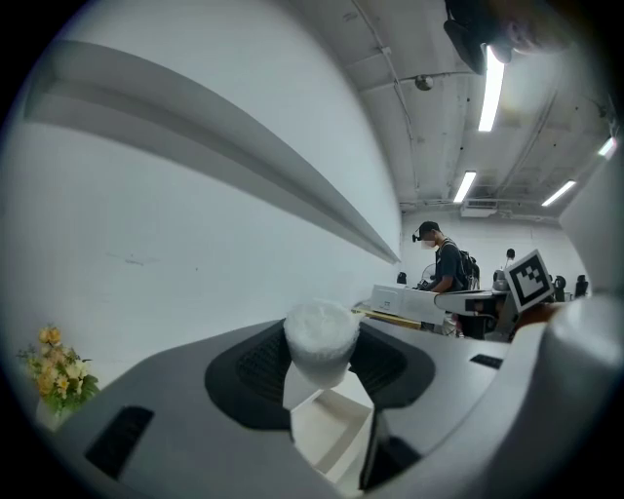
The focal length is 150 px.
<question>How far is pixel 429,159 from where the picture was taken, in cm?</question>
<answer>212.5</answer>
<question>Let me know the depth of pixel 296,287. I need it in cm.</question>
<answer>70.8</answer>
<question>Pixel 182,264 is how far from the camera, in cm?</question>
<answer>32.6</answer>
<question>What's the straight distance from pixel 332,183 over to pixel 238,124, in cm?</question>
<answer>45.1</answer>
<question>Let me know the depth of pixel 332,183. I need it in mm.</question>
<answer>647</answer>
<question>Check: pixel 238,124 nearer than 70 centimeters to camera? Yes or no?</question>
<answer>yes</answer>
